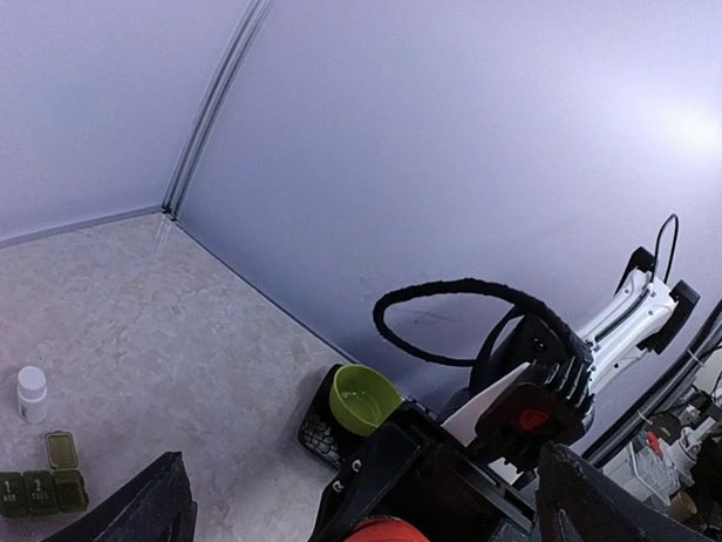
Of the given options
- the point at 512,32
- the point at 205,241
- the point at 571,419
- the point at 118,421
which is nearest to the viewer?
the point at 571,419

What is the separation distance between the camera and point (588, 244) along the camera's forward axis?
0.603 metres

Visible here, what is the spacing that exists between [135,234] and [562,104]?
75.5 cm

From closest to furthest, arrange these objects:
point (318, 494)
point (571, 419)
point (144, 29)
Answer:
point (571, 419) → point (318, 494) → point (144, 29)

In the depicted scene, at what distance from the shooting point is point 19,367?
1.128 ft

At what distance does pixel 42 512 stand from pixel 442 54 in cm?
78.3

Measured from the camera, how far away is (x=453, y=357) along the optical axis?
2.390ft

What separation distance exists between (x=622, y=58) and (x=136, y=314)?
0.834m

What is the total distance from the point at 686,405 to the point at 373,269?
2.146ft

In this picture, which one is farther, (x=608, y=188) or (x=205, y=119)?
(x=205, y=119)

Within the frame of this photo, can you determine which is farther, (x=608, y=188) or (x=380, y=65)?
(x=380, y=65)

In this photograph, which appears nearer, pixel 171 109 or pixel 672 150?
pixel 672 150

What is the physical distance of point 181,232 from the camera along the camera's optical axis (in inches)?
29.72

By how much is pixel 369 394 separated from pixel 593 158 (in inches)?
19.91

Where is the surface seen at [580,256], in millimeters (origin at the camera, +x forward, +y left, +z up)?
(612, -359, 24)

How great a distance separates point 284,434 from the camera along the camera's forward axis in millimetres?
496

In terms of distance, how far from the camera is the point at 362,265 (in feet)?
2.440

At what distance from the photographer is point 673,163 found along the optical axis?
52.0cm

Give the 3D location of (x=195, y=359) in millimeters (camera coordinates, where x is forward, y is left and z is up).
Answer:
(520, 224, -119)

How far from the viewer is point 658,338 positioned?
1.246 feet

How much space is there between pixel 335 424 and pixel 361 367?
0.307 feet

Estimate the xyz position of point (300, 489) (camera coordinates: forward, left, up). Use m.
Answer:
(0.436, 0.070, -0.256)

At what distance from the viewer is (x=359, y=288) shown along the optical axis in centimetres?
75.7
